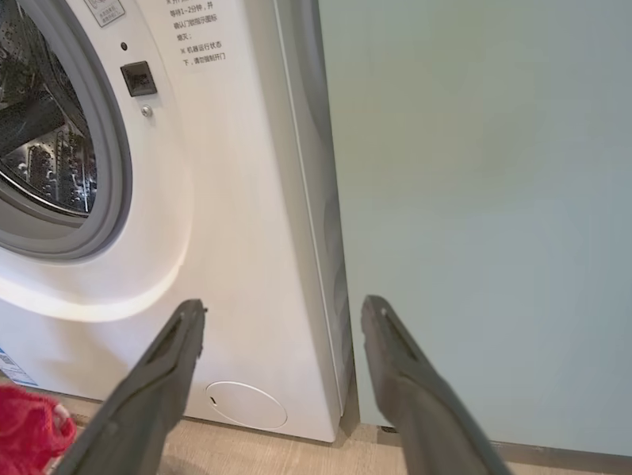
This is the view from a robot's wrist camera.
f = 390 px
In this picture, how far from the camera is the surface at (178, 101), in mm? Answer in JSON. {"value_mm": 257}
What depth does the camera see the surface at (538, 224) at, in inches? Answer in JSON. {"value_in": 10.7}
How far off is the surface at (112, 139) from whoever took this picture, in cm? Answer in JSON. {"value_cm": 30.6}
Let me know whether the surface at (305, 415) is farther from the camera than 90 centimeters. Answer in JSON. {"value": false}
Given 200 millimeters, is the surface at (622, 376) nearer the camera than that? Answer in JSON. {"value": false}
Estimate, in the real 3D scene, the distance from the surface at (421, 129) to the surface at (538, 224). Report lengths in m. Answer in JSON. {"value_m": 0.105}
